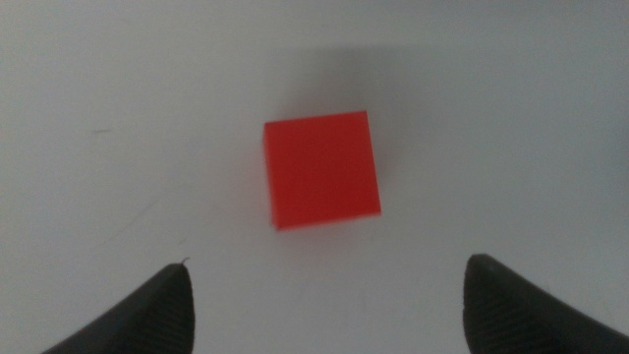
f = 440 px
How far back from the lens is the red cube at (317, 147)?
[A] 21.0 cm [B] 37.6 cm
[A] 21.0 cm
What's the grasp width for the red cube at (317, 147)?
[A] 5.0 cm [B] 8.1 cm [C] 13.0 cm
[A] 5.0 cm
